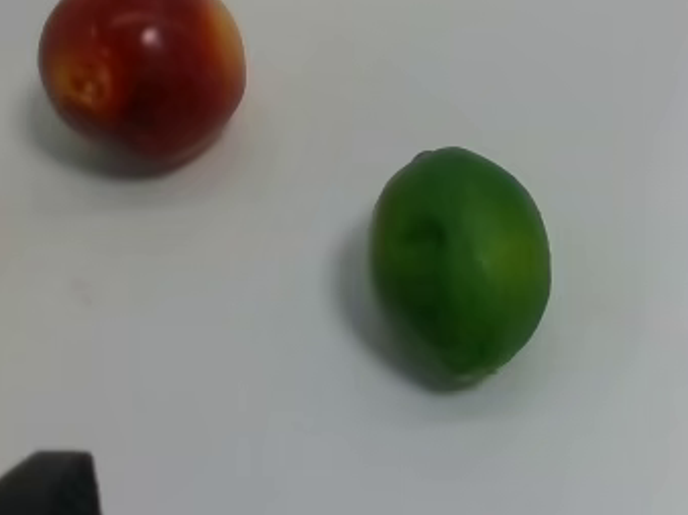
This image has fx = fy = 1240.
Input: how wide would u say the green fruit at [461, 263] is
No need to be exact.
Output: 7 centimeters.
Input: For this image, determine the depth of the red fruit at [143, 66]. No need to be exact.
Output: 48 centimeters.
Input: Could you estimate how far the green fruit at [461, 263] is from the camera? No need to be exact.
Output: 42 centimeters.
